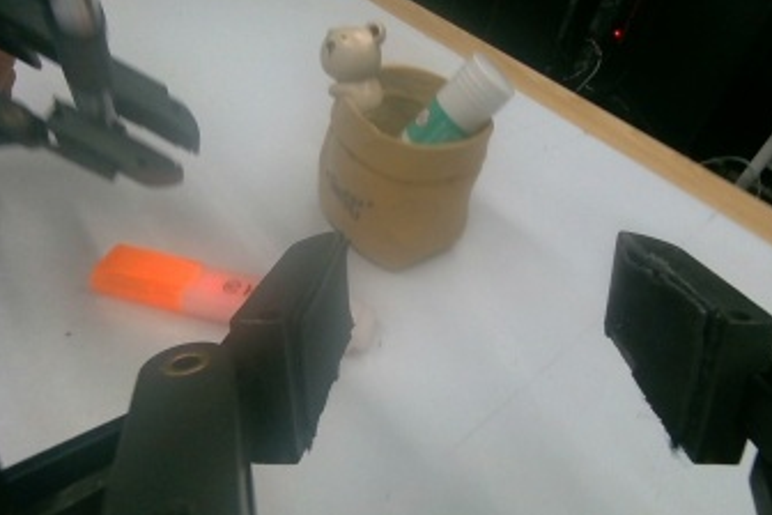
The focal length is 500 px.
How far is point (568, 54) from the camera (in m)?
1.793
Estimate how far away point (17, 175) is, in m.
0.256
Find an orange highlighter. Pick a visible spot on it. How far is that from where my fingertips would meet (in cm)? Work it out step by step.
Where the fingertips would meet: pixel (479, 284), depth ~ 11.2 cm
Orange highlighter: pixel (171, 283), depth ~ 21.1 cm
Forward = object depth - fingertip depth = 21.1 - 11.2 = 9.9 cm
Right of the fingertips ~ -12.3 cm
Down from the fingertips ~ 0.6 cm
Distance = sqrt(forward**2 + right**2 + down**2) = sqrt(9.9**2 + (-12.3)**2 + 0.6**2) = 15.8 cm
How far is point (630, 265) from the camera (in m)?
0.093
